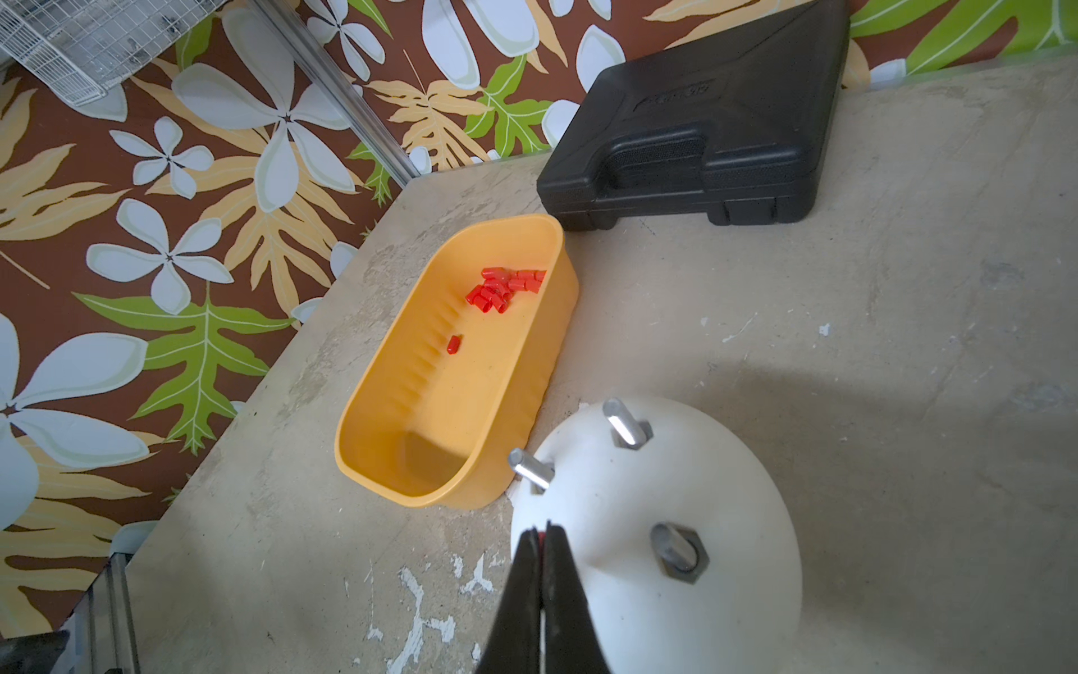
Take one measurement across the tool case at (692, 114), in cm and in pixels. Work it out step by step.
Physical size ≈ 22.8 cm
Opposite edges: (572, 119), (832, 110)
Size in pixels = sqrt((832 - 572)^2 + (119 - 110)^2) = 260 px
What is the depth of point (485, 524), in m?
0.28
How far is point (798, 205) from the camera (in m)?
0.27
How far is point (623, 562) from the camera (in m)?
0.12
